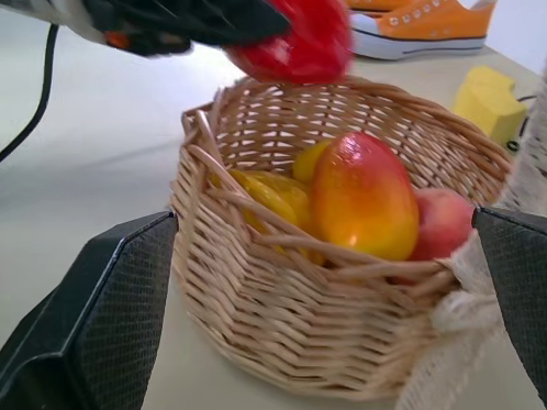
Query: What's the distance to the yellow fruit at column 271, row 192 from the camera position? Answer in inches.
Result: Roughly 9.8 inches.
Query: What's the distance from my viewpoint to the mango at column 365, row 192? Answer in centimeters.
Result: I'd say 22.8 centimeters.
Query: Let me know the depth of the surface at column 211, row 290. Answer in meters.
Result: The depth is 0.221 meters.
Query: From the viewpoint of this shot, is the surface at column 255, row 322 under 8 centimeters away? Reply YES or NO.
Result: NO
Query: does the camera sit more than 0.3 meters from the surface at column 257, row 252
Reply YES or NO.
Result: NO
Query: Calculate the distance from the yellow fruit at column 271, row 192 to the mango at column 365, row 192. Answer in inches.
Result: Best guess: 2.1 inches.
